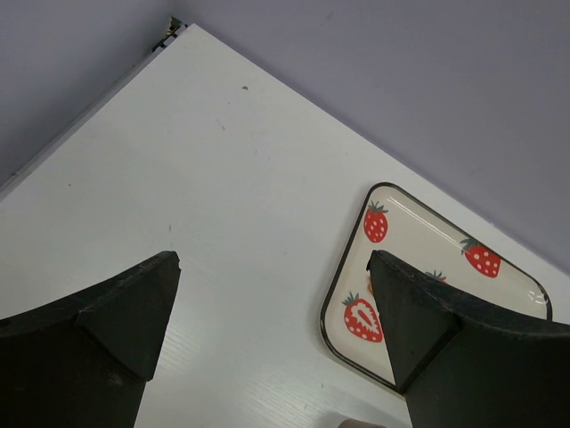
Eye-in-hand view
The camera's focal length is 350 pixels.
Where's the tray @ (419, 241) relative to the claw, left or right? Answer: right
What is the depth value of the tray @ (419, 241)? A rough figure will do. Write numbers in words. Answer: fifty-one centimetres
